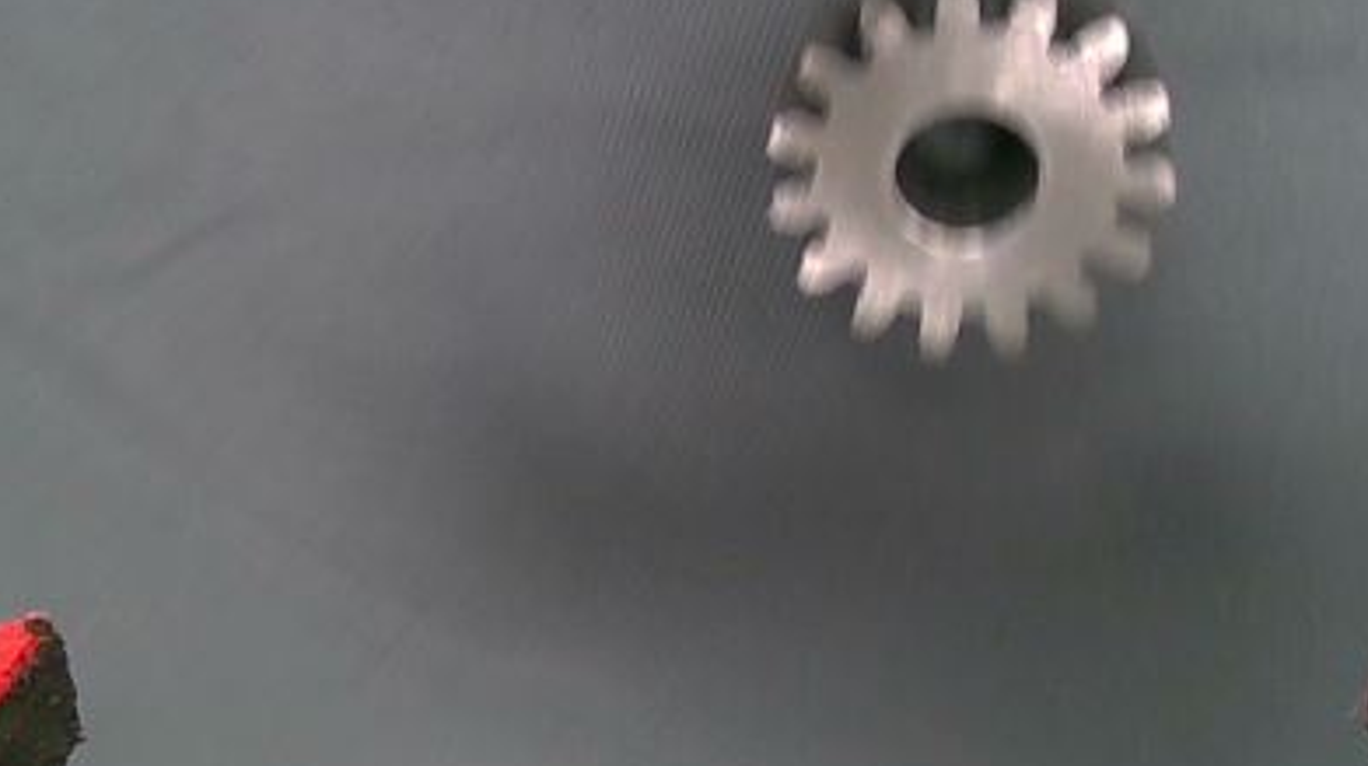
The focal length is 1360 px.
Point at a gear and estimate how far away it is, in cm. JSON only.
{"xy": [1012, 85], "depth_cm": 13.6}
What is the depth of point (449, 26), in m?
0.171
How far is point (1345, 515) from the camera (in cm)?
17.4
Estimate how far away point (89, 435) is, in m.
0.216
